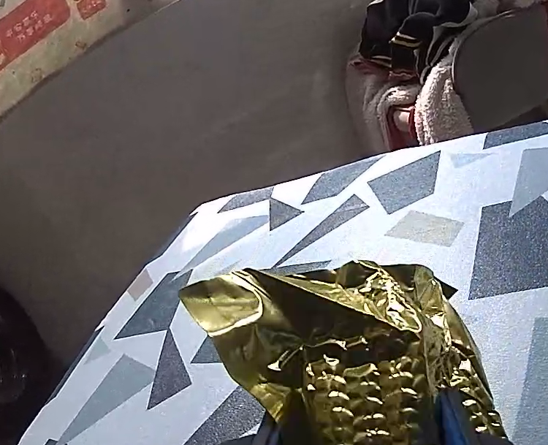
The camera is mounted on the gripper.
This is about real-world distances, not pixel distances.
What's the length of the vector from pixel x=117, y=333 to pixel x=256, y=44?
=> approx. 0.99 metres
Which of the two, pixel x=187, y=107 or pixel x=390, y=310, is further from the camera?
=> pixel x=187, y=107
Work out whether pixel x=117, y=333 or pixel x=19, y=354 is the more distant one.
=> pixel x=19, y=354
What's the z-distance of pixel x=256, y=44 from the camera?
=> approx. 1.29 metres
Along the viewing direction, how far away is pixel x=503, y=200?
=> approx. 0.40 metres
